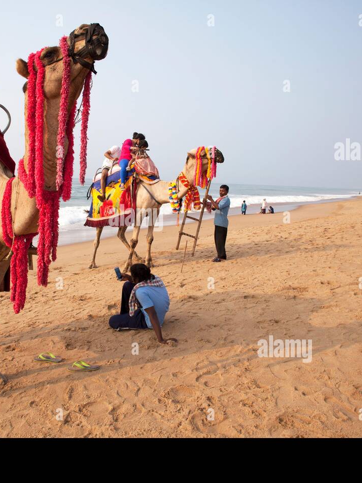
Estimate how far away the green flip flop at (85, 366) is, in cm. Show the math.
Edges: (68, 368), (99, 367)
Real size ≈ 34.7 cm
Size in pixels = √((99 − 68)² + (368 − 367)²) = 31 px
Focal length ≈ 370 px
Depth = focal length × real size / size in pixels = 370 × 34.7 / 31 = 414.2 cm
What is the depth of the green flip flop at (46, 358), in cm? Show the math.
Edges: (34, 357), (62, 359)
Real size ≈ 32.9 cm
Size in pixels = √((62 − 34)² + (359 − 357)²) = 28 px
Depth = focal length × real size / size in pixels = 370 × 32.9 / 28 = 434.8 cm
